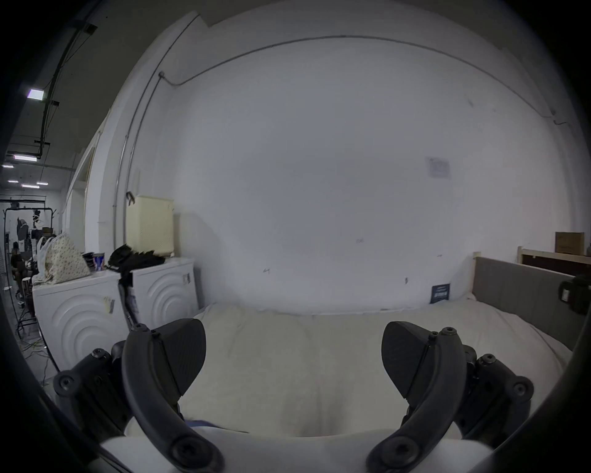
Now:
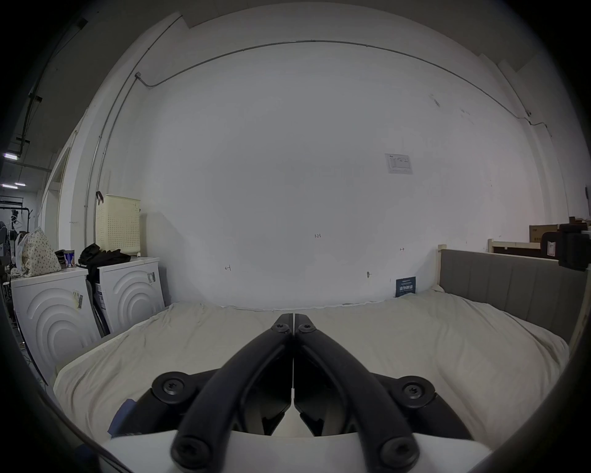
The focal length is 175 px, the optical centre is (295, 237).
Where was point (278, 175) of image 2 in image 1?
[319, 178]
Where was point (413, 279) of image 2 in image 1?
[447, 286]
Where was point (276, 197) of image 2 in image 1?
[318, 200]
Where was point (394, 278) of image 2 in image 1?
[430, 284]
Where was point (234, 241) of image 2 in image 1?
[274, 244]
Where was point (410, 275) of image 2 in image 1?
[445, 281]
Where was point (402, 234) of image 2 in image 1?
[440, 240]
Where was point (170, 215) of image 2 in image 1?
[205, 215]
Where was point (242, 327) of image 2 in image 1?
[285, 332]
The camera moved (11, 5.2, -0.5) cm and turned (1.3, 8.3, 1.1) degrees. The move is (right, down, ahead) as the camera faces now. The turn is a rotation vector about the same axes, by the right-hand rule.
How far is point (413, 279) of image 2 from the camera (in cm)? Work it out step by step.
Match in image 1: (447, 286)
Lens distortion: too large to triangulate
Estimated depth ~ 110.0 cm
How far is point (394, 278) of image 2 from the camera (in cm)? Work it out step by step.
Match in image 1: (430, 284)
Lens distortion: too large to triangulate
Estimated depth ~ 111.2 cm
